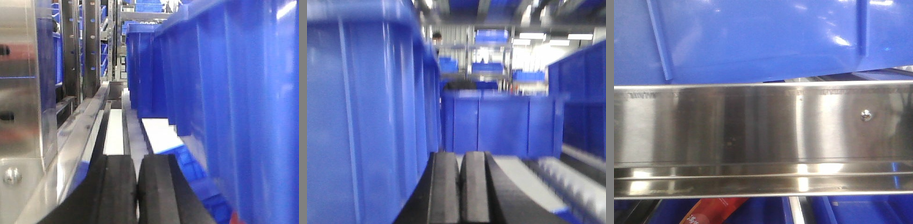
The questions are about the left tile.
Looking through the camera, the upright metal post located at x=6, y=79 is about 0.212 m away.
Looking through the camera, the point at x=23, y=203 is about 0.244 m away.
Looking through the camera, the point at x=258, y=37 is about 0.172 m away.
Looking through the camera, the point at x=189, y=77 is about 0.330 m away.
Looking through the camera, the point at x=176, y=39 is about 0.353 m away.
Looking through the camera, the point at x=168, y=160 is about 0.108 m away.
